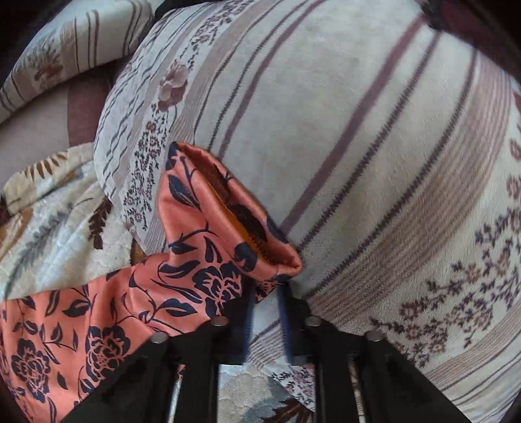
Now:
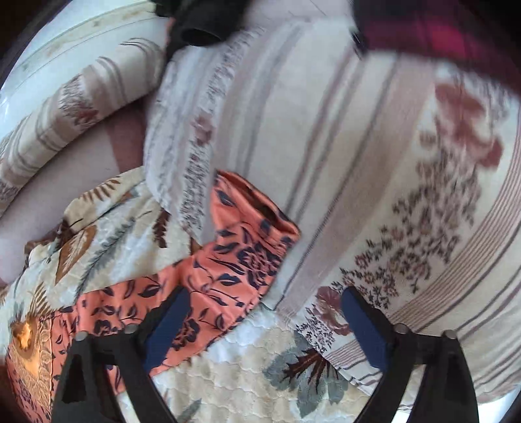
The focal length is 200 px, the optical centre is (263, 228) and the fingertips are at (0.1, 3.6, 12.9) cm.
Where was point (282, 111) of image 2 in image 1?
[311, 59]
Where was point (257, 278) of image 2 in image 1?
[221, 311]
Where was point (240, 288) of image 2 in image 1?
[193, 320]
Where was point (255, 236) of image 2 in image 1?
[225, 254]
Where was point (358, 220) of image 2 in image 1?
[422, 249]
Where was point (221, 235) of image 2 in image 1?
[172, 250]
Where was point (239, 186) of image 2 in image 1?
[207, 171]
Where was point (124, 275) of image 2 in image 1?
[49, 282]
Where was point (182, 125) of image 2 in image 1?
[148, 86]
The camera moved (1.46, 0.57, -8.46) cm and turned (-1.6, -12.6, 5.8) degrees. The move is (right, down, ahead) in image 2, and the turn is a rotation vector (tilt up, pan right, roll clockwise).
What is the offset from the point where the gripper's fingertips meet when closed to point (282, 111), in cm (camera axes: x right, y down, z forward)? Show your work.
Same point in image 1: (311, 59)
Lens distortion: too large to triangulate
Depth ≈ 14.8 cm
Right of the camera ≈ 1.6 cm
Down from the camera ≈ -9.9 cm
Offset = (right, down, depth) − fingertips = (1.6, -9.9, 14.8) − (0.1, 3.6, 12.9) = (1.5, -13.5, 1.9) cm
Between the fingers? no
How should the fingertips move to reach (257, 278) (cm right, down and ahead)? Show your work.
Same point in image 1: (221, 311)
Lens distortion: too large to triangulate
Depth ≈ 22.4 cm
Right of the camera = (x − centre x) × depth / focal length = (257 − 263) × 22.4 / 200 = -0.7 cm
Down from the camera = (y − centre y) × depth / focal length = (278 − 228) × 22.4 / 200 = 5.6 cm
Offset = (right, down, depth) − fingertips = (-0.7, 5.6, 22.4) − (0.1, 3.6, 12.9) = (-0.8, 2.0, 9.5) cm
Between the fingers? no
